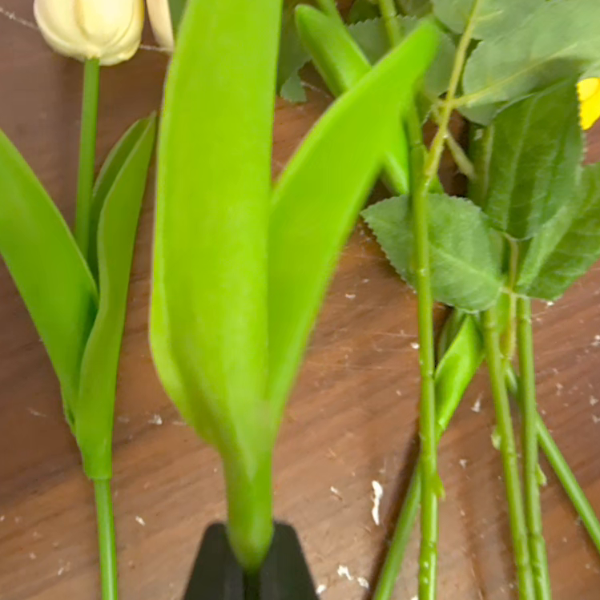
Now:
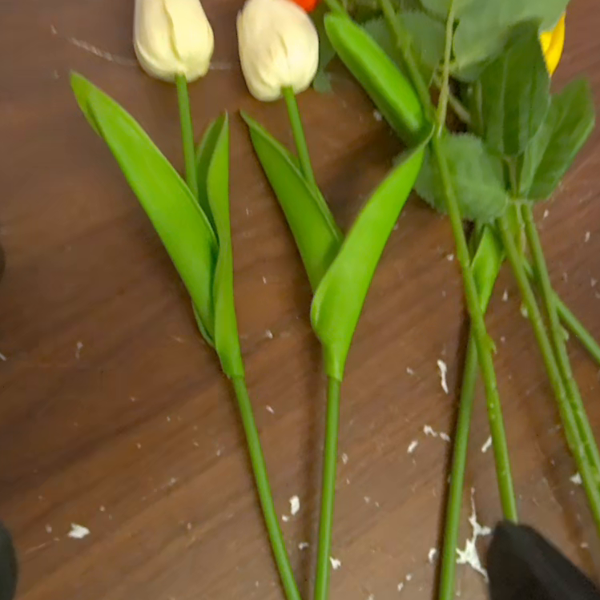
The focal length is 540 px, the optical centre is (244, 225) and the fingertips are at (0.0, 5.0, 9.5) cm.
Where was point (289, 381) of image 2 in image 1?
[174, 486]
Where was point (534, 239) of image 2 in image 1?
[526, 343]
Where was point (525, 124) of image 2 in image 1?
[540, 203]
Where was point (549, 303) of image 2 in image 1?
[528, 425]
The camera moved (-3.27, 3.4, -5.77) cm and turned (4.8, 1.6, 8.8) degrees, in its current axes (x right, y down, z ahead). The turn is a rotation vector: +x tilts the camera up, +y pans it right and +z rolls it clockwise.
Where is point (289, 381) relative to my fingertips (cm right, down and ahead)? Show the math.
Match in image 1: (174, 486)
Lens distortion: small
Without the rotation = (174, 486) rotated by (-4.8, -1.6, -8.8) degrees = (201, 554)
Parallax in y = 554 - 381 = 173 px
Pixels from centre = 554 - 225 = 329 px
Depth = (focal length × move down - pixels from centre × move ahead) / parallax = (540 × 3.4 - 329 × (-5.77)) / 173 = (1836 - (-1898.33)) / 173 = 3734.33 / 173 = 21.6 cm
Right of the camera ≈ 1.8 cm
Down from the camera ≈ 5.8 cm
From the fingertips = (right, down, depth) - fingertips = (1.8, 5.8, 21.6) - (0.0, 5.0, 9.5) = (1.8, 0.8, 12.1) cm
Between the fingers? no
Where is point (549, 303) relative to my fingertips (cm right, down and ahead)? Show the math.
Match in image 1: (528, 425)
Lens distortion: small
Without the rotation = (528, 425) rotated by (-4.8, -1.6, -8.8) degrees = (549, 428)
Parallax in y = 428 - 303 = 125 px
Pixels from centre = 428 - 225 = 203 px
Depth = (focal length × move down - pixels from centre × move ahead) / parallax = (540 × 3.4 - 203 × (-5.77)) / 125 = (1836 - (-1171.31)) / 125 = 3007.31 / 125 = 24.1 cm
Right of the camera ≈ 13.6 cm
Down from the camera ≈ 3.2 cm
From the fingertips = (right, down, depth) - fingertips = (13.6, 3.2, 24.1) - (0.0, 5.0, 9.5) = (13.6, -1.8, 14.6) cm
Between the fingers? no
